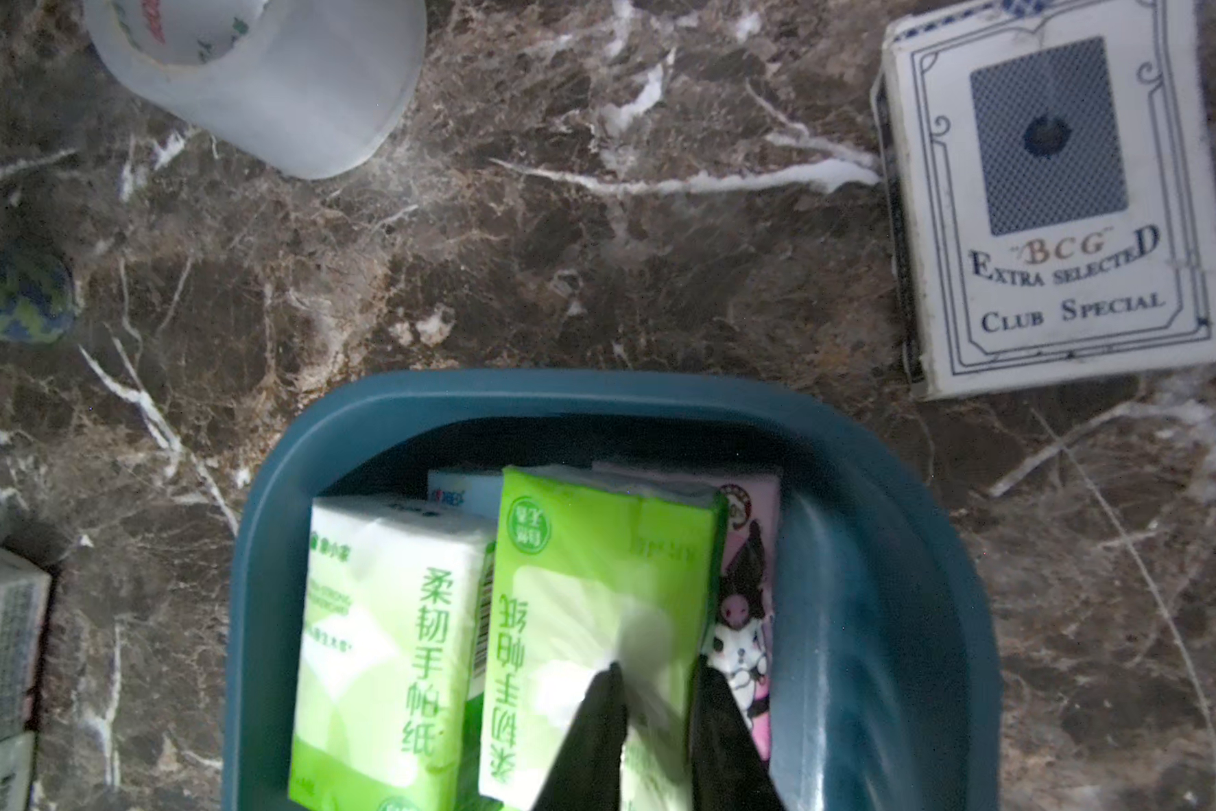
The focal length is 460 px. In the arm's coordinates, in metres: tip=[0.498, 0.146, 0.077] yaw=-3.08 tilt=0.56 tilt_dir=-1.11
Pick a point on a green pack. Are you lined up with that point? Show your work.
Green pack: pixel (598, 571)
Spot straight below the gripper: (654, 686)
Gap right in the picture ≈ -0.011 m
Gap up in the picture ≈ 0.022 m
Picture right, in the arm's axes = (cos(yaw), sin(yaw)) = (cos(-3.08), sin(-3.08)) = (-0.998, -0.062)
Picture up, in the arm's axes = (-sin(yaw), cos(yaw)) = (0.062, -0.998)
Move = gap right · picture right + gap up · picture up = -0.011 · (-0.998, -0.062) + 0.022 · (0.062, -0.998) = (0.012, -0.021) m
Goal = tip + move = (0.498, 0.146) + (0.012, -0.021) = (0.510, 0.125) m
Distance to move = √(0.012² + (-0.021)²) = 0.024 m
Lined up (within 0.02 m)? 0.024 ≥ 0.02, so no
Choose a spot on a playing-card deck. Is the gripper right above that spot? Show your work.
Playing-card deck: pixel (1054, 207)
Spot straight below the gripper: (654, 686)
Gap right in the picture ≈ 0.092 m
Gap up in the picture ≈ 0.102 m
Picture right, in the arm's axes = (cos(yaw), sin(yaw)) = (cos(-3.08), sin(-3.08)) = (-0.998, -0.062)
Picture up, in the arm's axes = (-sin(yaw), cos(yaw)) = (0.062, -0.998)
Move = gap right · picture right + gap up · picture up = 0.092 · (-0.998, -0.062) + 0.102 · (0.062, -0.998) = (-0.085, -0.107) m
Goal = tip + move = (0.498, 0.146) + (-0.085, -0.107) = (0.413, 0.039) m
Distance to move = √((-0.085)² + (-0.107)²) = 0.137 m
Lined up (within 0.02 m)? 0.137 ≥ 0.02, so no
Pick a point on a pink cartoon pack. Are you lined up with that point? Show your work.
Pink cartoon pack: pixel (749, 571)
Spot straight below the gripper: (654, 686)
Gap right in the picture ≈ 0.018 m
Gap up in the picture ≈ 0.018 m
Picture right, in the arm's axes = (cos(yaw), sin(yaw)) = (cos(-3.08), sin(-3.08)) = (-0.998, -0.062)
Picture up, in the arm's axes = (-sin(yaw), cos(yaw)) = (0.062, -0.998)
Move = gap right · picture right + gap up · picture up = 0.018 · (-0.998, -0.062) + 0.018 · (0.062, -0.998) = (-0.017, -0.019) m
Goal = tip + move = (0.498, 0.146) + (-0.017, -0.019) = (0.481, 0.127) m
Distance to move = √((-0.017)² + (-0.019)²) = 0.025 m
Lined up (within 0.02 m)? 0.025 ≥ 0.02, so no
